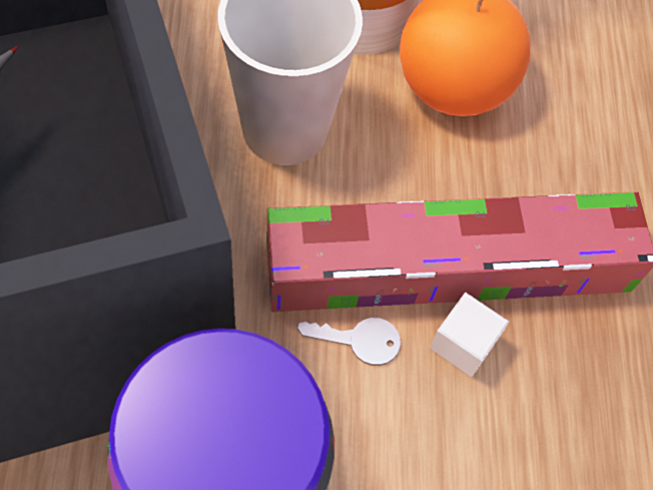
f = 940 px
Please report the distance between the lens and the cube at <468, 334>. It's roughly 460 millimeters from the lens.
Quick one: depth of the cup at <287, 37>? It's 506 millimeters away.
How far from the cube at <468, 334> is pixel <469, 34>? ~158 millimeters
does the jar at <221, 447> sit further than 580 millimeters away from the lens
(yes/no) no
